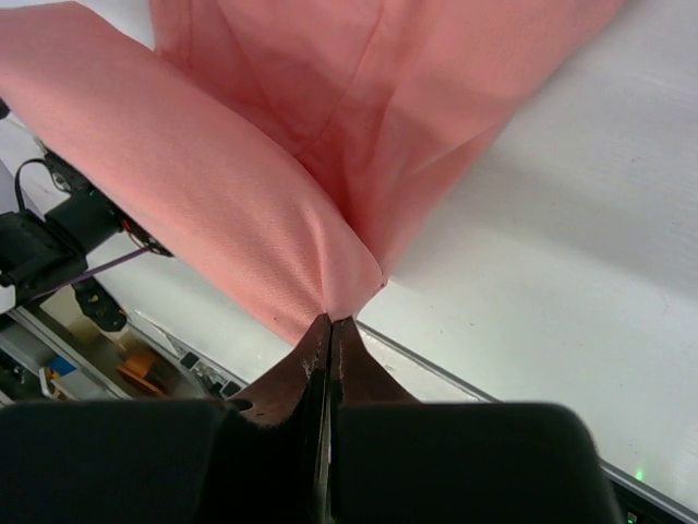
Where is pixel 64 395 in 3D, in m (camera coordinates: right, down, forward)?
(-1.354, 0.616, 2.016)

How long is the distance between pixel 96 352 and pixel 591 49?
2.472m

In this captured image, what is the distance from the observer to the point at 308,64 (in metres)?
0.205

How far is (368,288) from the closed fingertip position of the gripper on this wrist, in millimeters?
17

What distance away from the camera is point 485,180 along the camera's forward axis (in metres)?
0.208

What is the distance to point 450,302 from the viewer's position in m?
0.290

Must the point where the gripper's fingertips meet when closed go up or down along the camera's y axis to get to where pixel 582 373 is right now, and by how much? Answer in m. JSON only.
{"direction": "down", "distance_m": 0.048}

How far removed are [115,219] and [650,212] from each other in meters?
0.525

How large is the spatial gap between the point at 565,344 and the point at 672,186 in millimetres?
121

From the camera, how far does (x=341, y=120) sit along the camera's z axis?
8.38 inches

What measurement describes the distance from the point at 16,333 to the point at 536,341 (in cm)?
260.0

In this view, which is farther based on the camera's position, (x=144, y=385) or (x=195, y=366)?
(x=144, y=385)

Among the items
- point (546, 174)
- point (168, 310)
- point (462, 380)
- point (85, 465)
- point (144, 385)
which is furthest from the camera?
point (144, 385)

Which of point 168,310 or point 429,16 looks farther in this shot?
point 168,310

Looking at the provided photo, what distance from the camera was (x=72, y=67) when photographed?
159 millimetres

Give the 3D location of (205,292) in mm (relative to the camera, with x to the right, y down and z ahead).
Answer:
(-194, 36, 574)

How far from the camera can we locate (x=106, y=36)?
173 millimetres

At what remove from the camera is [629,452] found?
11.61 inches

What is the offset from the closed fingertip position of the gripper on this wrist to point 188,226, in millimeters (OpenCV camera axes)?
(-54, -33, 8)

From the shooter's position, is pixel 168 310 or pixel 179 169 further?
pixel 168 310

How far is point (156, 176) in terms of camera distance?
0.155m

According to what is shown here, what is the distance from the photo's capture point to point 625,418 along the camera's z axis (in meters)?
0.273

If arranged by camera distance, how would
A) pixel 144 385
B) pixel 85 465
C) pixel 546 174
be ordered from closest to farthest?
1. pixel 85 465
2. pixel 546 174
3. pixel 144 385

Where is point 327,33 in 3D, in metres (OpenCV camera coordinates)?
(-0.010, -0.102, 0.188)

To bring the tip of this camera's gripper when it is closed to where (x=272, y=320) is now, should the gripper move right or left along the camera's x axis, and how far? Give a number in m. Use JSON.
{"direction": "left", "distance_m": 0.024}

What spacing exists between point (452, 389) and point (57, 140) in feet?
1.069

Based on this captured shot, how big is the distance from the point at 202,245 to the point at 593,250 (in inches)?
6.85
